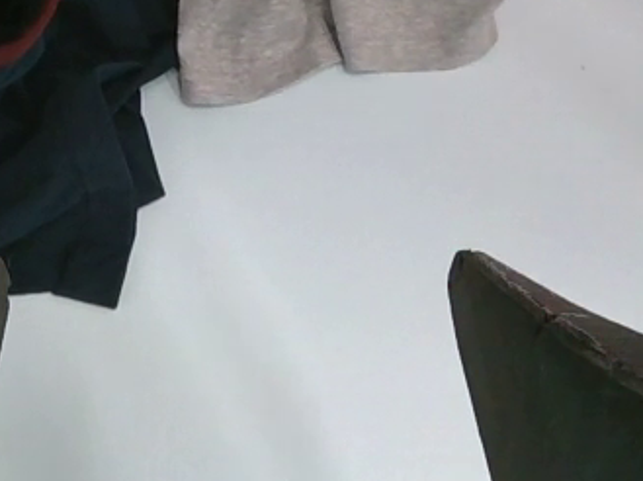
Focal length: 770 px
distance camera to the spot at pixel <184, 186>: 0.408 meters
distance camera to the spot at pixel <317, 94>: 0.434 meters
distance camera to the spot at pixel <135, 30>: 0.407 meters
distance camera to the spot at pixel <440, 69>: 0.446 meters
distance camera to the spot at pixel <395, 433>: 0.375 meters
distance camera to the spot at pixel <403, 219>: 0.412 meters
